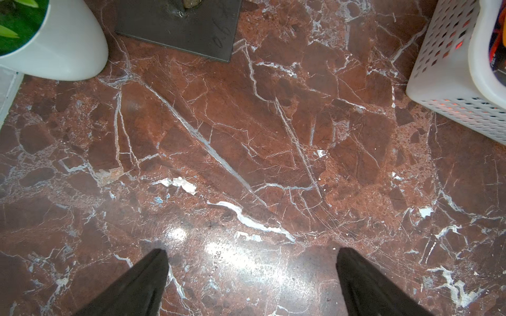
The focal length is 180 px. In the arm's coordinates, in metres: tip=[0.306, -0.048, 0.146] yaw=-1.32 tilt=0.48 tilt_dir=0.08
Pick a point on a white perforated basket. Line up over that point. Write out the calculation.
White perforated basket: at (454, 84)
Where the gripper would land: (242, 199)
Error right in the picture ≈ 0.204 m
Error up in the picture ≈ 0.117 m
Picture right, in the arm's axes = (cos(yaw), sin(yaw)) = (cos(-1.32), sin(-1.32)) = (0.248, -0.969)
Picture up, in the arm's axes = (-sin(yaw), cos(yaw)) = (0.969, 0.248)
Move = error right × picture right + error up × picture up = 0.204 × (0.248, -0.969) + 0.117 × (0.969, 0.248) = (0.164, -0.169) m
Target = tip + move = (0.306, -0.048) + (0.164, -0.169) = (0.470, -0.217) m
Length of the move = √(0.164² + (-0.169)²) = 0.235 m
Lined up to begin with (within 0.02 m)? 0.235 ≥ 0.02, so no
